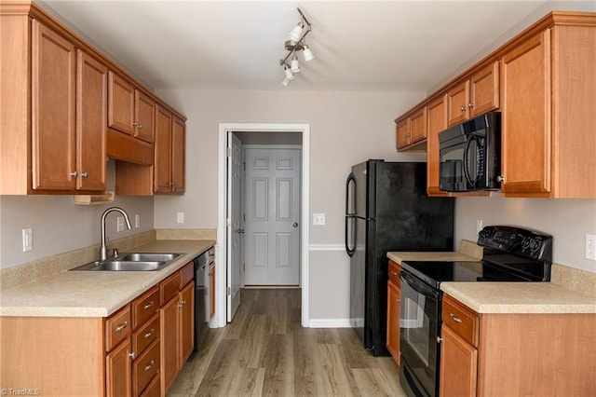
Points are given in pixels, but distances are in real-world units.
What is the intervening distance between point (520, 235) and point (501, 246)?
0.17 meters

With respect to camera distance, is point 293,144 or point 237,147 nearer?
point 237,147

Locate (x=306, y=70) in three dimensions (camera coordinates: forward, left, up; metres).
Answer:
(3.09, -0.07, 1.08)

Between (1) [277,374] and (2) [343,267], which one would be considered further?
(2) [343,267]

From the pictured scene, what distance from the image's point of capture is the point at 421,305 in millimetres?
2234

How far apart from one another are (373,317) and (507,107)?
76.4 inches

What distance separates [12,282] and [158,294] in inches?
28.1

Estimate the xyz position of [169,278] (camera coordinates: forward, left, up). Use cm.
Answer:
(239, 84, -52)

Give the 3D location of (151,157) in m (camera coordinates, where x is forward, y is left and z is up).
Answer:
(2.86, 1.15, 0.32)

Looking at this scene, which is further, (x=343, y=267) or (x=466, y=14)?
(x=343, y=267)

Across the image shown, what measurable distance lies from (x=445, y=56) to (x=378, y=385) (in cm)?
250

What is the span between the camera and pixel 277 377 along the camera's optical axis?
274 cm

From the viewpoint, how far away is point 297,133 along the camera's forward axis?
485cm

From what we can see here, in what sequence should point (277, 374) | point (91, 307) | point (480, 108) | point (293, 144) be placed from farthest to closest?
point (293, 144)
point (277, 374)
point (480, 108)
point (91, 307)

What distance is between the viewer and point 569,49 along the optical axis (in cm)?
158

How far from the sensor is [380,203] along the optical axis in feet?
9.77

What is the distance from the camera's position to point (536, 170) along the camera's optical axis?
1665mm

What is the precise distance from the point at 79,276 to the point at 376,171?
2195mm

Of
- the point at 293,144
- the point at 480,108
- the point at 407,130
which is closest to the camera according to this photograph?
the point at 480,108

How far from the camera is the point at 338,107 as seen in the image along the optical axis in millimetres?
3719

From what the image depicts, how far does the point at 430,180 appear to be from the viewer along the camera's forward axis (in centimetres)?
278

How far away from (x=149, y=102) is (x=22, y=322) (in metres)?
1.77

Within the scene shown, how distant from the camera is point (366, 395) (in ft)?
8.25
